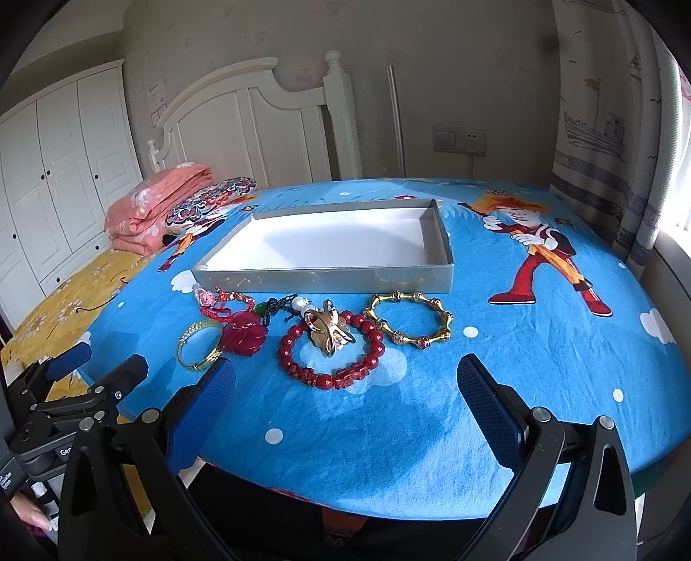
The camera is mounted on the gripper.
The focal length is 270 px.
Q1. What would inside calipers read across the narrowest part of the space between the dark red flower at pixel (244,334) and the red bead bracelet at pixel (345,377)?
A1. 0.014 m

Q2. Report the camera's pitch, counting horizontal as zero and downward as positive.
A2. 35°

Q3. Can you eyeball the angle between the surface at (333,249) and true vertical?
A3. 88°

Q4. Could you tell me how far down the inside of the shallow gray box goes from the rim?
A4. 0.029 m

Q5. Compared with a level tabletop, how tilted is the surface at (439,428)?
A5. 0°

